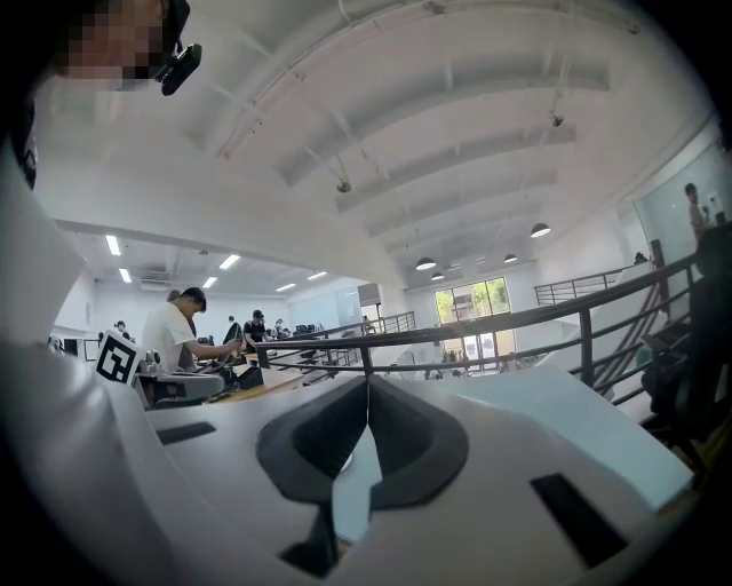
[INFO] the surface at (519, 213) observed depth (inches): 167.3
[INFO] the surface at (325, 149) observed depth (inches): 87.4
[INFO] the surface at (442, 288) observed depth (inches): 264.6
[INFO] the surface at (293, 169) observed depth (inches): 99.3
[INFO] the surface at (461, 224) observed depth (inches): 201.5
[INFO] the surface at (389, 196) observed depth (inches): 151.1
